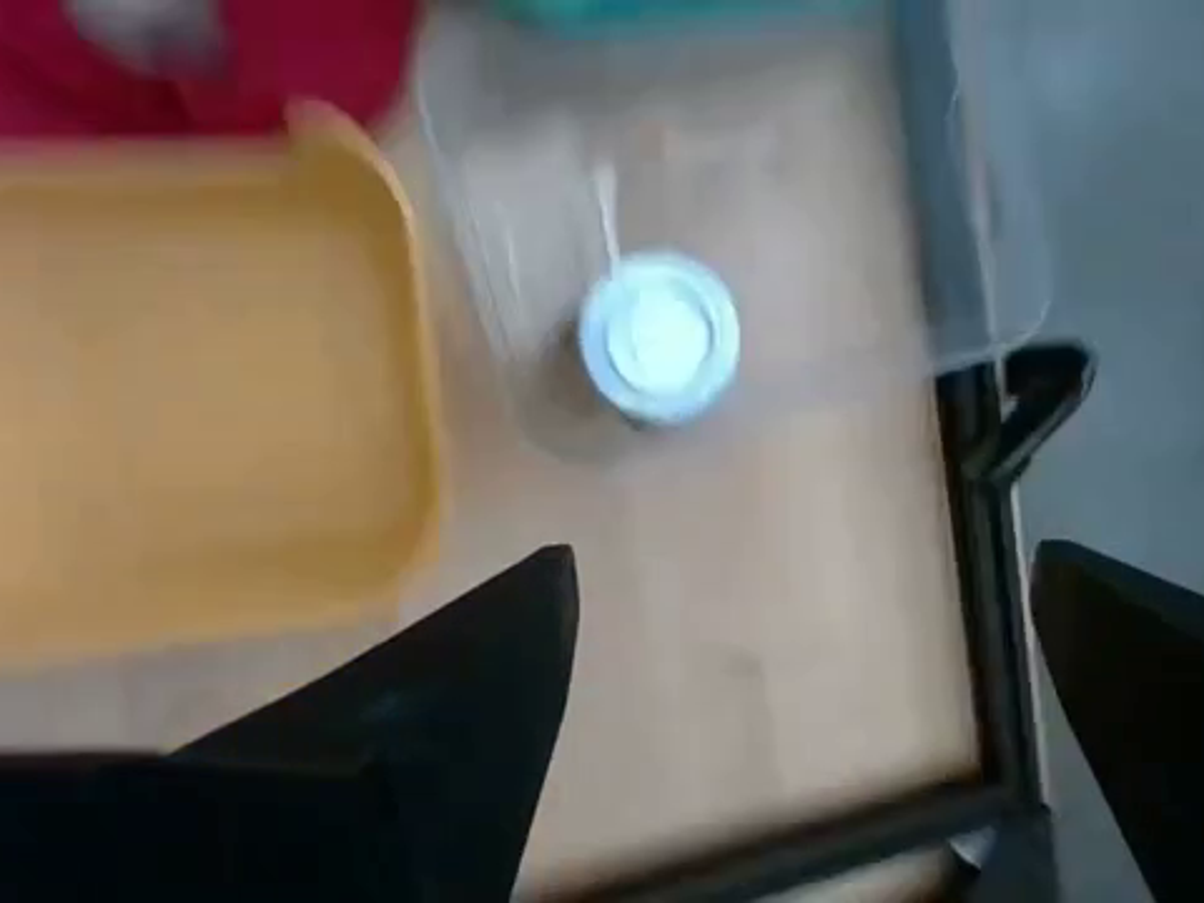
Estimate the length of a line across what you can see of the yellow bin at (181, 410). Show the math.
Physical size ≈ 15.0 cm
Opposite edges: (127, 147), (193, 640)
Apparent size = sqrt((193 - 127)^2 + (640 - 147)^2) = 497 px
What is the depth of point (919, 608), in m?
0.382
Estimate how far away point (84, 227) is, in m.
0.282
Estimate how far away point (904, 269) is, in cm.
37.3
